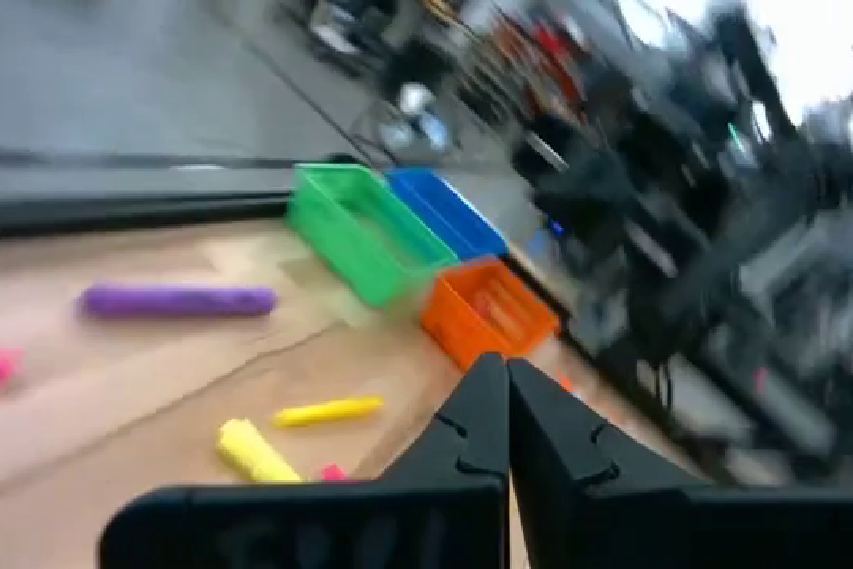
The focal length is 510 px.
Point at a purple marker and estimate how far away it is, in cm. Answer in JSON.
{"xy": [109, 301], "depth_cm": 29.0}
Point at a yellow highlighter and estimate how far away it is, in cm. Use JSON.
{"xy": [353, 408], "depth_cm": 35.5}
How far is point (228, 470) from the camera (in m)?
0.28
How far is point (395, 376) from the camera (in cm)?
42.0
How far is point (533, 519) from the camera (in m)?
0.08
